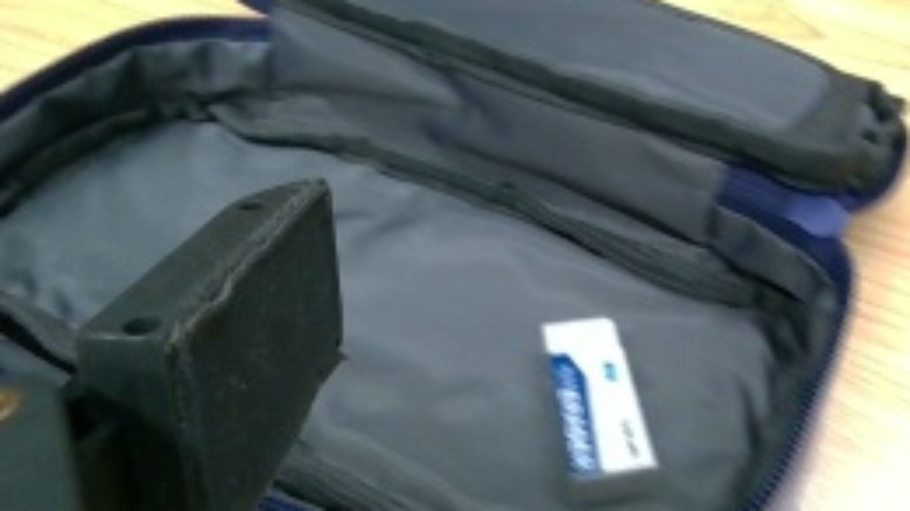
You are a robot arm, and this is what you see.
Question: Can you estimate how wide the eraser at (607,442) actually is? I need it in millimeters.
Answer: The width across the eraser at (607,442) works out to 18 mm.

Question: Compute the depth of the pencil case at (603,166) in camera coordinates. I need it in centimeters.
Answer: The camera sees the pencil case at (603,166) at a depth of 20.0 cm.

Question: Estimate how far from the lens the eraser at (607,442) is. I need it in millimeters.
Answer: The distance between the lens and the eraser at (607,442) is 161 mm.

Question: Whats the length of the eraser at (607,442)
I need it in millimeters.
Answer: The estimate for the length of the eraser at (607,442) is 43 mm.

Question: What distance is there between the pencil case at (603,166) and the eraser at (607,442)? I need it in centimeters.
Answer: The real-world distance between the pencil case at (603,166) and the eraser at (607,442) is approximately 7.2 cm.

